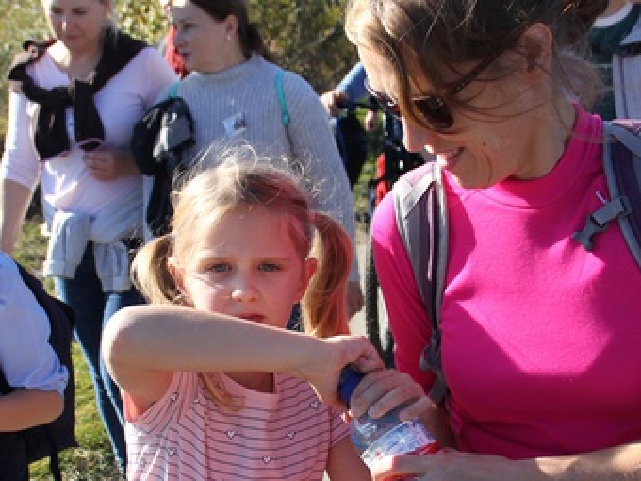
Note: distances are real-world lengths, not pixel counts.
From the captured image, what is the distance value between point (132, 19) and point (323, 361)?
997cm

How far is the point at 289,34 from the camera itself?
496 inches

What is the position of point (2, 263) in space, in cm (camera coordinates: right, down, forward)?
(-84, 6, 255)

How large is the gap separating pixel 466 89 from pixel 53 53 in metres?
3.15

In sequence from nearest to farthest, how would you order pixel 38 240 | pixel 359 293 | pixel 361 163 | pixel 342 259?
pixel 342 259 → pixel 359 293 → pixel 361 163 → pixel 38 240

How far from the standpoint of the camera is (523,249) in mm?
1472

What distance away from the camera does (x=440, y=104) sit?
1.35 m

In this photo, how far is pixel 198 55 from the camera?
386 centimetres

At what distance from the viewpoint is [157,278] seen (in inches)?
79.9

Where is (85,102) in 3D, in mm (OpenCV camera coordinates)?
(-941, -552, 3868)

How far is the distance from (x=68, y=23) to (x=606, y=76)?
211cm

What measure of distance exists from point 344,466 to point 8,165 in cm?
272

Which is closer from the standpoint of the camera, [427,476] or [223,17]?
[427,476]

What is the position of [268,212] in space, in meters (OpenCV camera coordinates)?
(-0.10, -0.06, 1.91)

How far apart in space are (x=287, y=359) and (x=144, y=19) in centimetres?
984

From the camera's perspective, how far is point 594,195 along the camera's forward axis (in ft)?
4.67

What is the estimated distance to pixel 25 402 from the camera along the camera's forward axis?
8.00 feet

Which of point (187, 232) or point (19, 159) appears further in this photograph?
point (19, 159)

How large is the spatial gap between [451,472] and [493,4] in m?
0.63

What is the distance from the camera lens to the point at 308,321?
2.01 metres

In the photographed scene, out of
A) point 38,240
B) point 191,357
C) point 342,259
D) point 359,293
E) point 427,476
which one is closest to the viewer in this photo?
point 427,476

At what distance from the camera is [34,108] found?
13.0 ft
